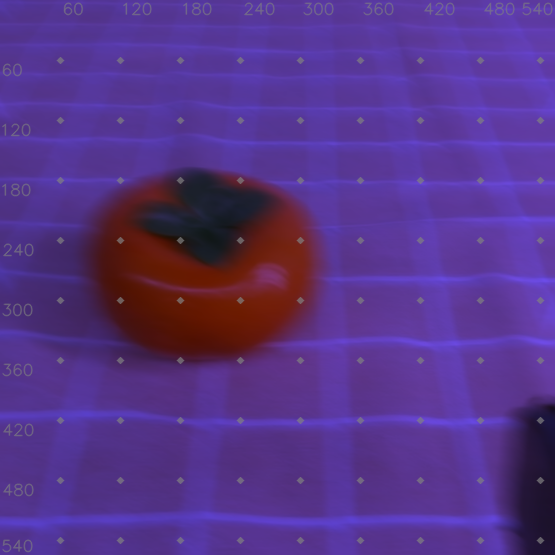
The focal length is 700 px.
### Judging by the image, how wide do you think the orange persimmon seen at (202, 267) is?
Looks like 8.7 centimetres.

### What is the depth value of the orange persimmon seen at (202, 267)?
Looks like 25.0 centimetres.

